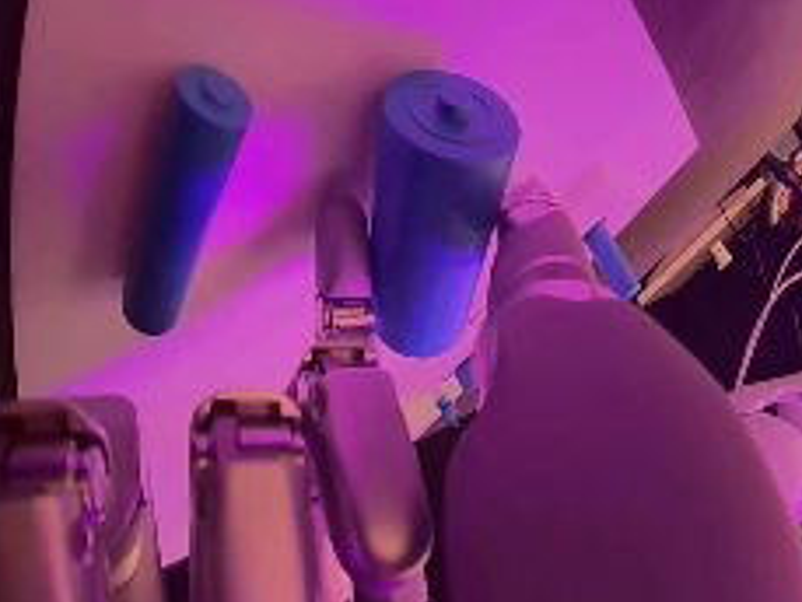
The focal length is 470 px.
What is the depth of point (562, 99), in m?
0.155
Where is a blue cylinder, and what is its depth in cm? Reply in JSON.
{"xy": [211, 113], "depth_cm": 6.8}
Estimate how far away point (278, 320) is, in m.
0.157
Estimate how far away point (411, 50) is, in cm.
10.2
